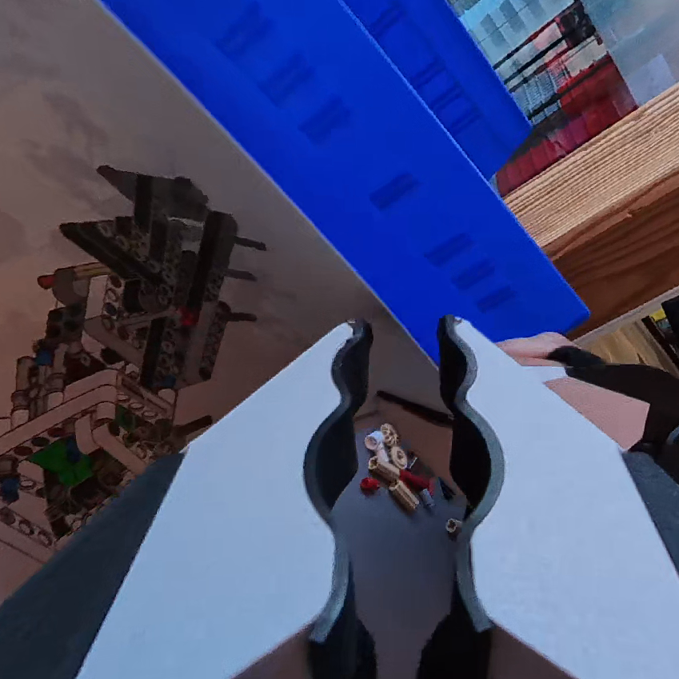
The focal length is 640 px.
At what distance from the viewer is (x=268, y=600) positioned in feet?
0.237

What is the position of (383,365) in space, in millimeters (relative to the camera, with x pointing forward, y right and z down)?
(187, 14, 9)

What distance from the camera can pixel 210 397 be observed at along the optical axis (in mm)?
206

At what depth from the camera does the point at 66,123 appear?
0.481 ft

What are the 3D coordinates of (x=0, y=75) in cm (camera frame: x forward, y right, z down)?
(14.2, -6.5, -5.1)

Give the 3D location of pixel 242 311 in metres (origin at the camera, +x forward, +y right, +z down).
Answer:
(0.176, -0.024, -0.006)

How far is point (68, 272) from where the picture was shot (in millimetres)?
179

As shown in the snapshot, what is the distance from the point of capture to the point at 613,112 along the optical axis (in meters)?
3.716

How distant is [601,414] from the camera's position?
0.216 meters

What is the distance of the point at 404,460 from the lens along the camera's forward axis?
0.327m

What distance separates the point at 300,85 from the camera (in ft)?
0.937

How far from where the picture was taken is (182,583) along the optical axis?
76 millimetres
